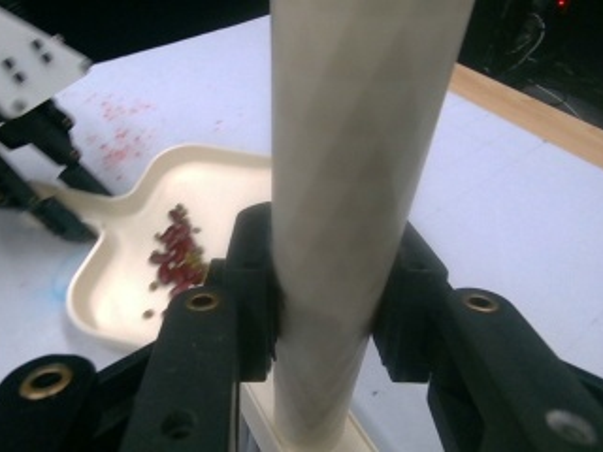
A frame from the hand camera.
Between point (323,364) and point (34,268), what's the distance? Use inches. It comes to 10.1 in.
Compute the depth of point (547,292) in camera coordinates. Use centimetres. Around 26.9 cm.
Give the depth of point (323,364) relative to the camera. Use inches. 3.5 in, roughly.
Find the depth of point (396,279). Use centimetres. 7.9 cm or so.
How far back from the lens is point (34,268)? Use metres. Its depth is about 0.267 m.
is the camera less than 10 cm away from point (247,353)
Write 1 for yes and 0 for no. 1
